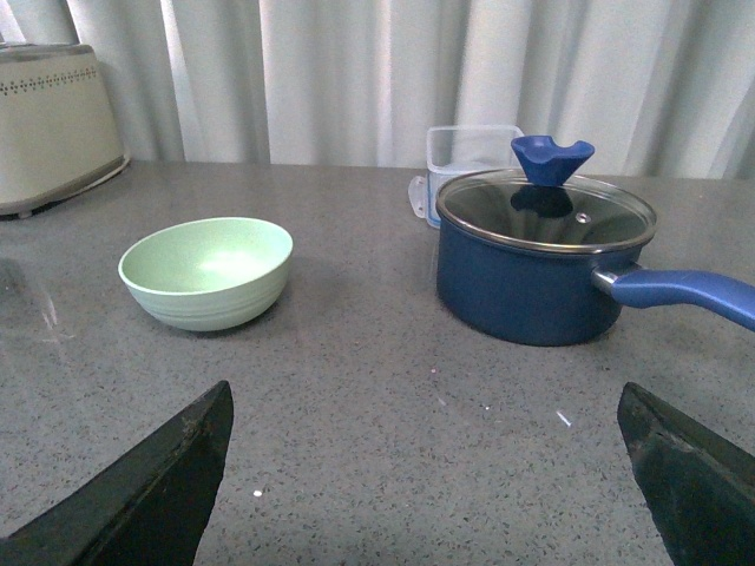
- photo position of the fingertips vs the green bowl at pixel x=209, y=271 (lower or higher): lower
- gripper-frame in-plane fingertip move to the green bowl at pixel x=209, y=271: left by 6.6 inches / down by 5.4 inches
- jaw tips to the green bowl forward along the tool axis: 12.4 inches
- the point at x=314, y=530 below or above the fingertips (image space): below
